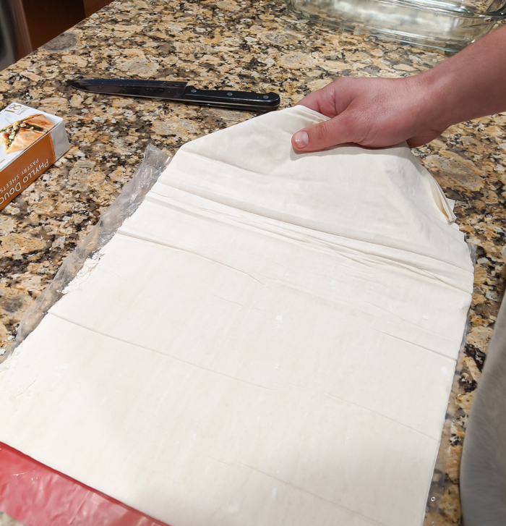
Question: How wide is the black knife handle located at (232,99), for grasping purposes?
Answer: 2.1 centimeters

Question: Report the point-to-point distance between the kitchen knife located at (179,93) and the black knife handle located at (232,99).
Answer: 6.3 centimeters

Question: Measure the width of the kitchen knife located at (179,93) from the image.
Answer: 2.2 centimeters

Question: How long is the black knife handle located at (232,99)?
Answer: 11.4 centimeters

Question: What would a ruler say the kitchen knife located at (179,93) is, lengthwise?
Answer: 25.1 centimeters

